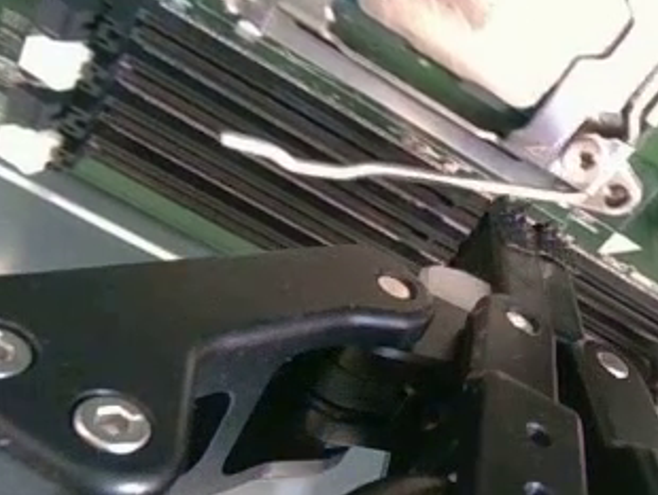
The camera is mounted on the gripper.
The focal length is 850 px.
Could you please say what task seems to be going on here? A gripper seems to be working on computer hardware, possibly moving or approaching a thin metal lever.
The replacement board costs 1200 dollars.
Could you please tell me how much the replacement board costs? The replacement board costs 1200 dollars.
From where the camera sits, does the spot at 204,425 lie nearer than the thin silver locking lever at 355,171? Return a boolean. True
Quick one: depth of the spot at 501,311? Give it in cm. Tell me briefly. Its depth is about 11.8 centimetres.
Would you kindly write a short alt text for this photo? A black robotic gripper reaches over a green circuit board with dark parallel slots and a thin bent metal lever.
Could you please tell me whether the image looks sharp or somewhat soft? The image looks somewhat soft and grainy, with some bright areas washed out.
